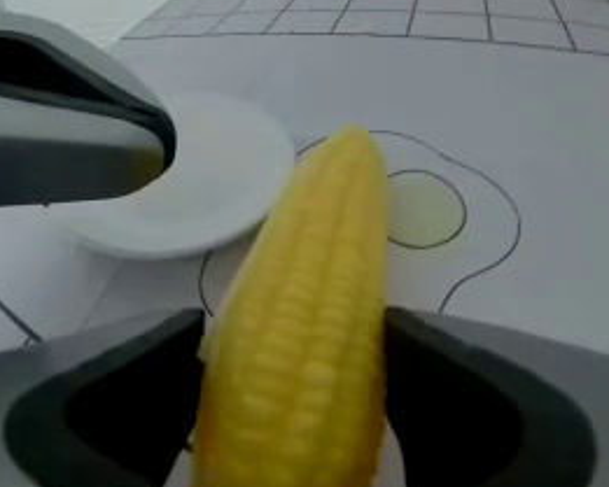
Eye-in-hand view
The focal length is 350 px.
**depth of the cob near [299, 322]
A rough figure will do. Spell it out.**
ninety millimetres

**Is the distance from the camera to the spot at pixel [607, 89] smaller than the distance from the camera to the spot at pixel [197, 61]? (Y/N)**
Y

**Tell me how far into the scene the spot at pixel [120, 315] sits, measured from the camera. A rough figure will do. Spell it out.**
one hundred sixty-three millimetres

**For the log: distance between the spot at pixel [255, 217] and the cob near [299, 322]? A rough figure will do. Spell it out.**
eighty-six millimetres

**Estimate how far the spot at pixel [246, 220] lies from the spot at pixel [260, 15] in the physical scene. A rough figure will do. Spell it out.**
two hundred seventy-four millimetres

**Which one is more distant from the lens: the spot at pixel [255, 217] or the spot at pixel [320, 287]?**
the spot at pixel [255, 217]

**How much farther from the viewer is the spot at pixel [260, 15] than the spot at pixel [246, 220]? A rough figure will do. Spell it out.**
one hundred forty-eight millimetres

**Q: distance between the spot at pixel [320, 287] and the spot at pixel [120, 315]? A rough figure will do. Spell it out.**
one hundred sixteen millimetres

